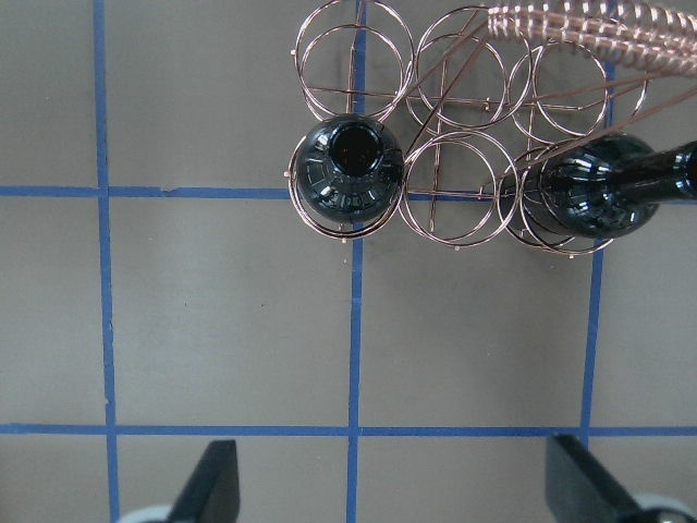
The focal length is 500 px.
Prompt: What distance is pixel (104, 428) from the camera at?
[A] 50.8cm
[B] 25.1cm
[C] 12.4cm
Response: A

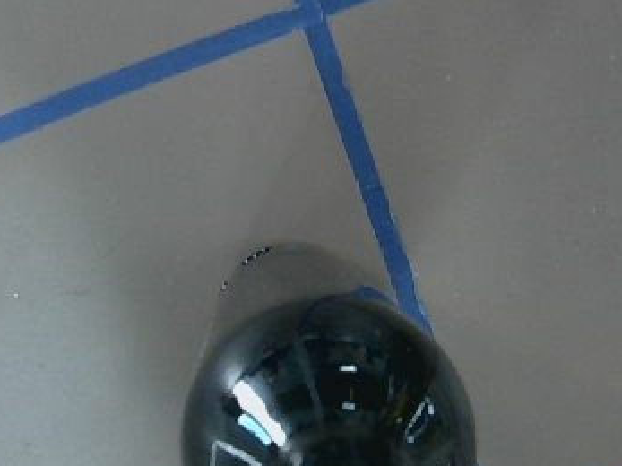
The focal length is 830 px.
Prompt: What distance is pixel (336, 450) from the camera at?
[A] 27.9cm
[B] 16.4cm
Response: B

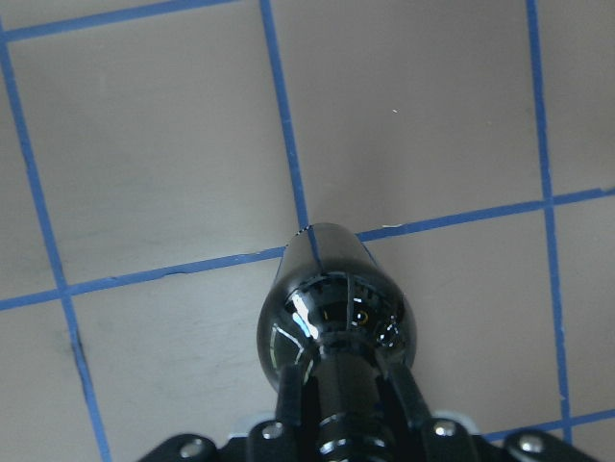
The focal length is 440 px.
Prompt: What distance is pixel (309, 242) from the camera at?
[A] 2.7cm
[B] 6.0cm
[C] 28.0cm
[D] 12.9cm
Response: C

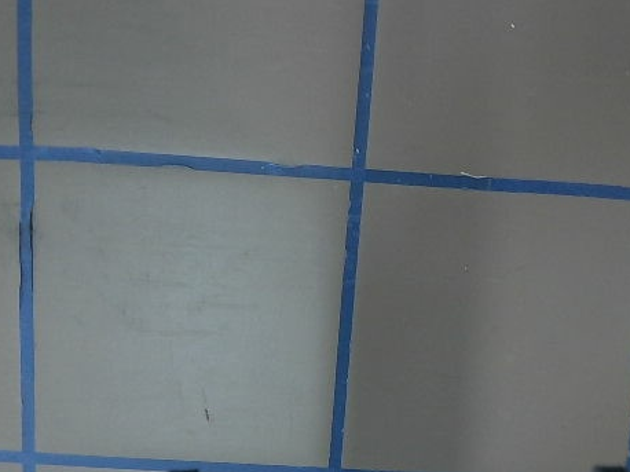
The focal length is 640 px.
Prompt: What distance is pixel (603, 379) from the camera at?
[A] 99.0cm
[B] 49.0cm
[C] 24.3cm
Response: B

